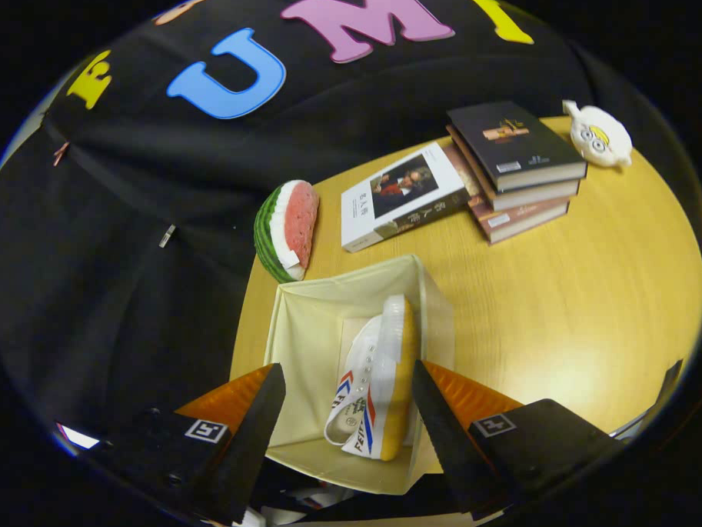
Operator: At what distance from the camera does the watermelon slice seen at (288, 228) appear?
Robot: 21.0 in.
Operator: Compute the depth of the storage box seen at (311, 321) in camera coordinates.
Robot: 15.3 in.
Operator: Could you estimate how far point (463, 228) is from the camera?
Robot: 16.4 in.
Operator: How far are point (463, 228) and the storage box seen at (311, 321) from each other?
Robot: 12.6 in.
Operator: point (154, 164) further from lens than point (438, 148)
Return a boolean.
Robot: True
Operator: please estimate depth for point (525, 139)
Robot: 11.4 in.
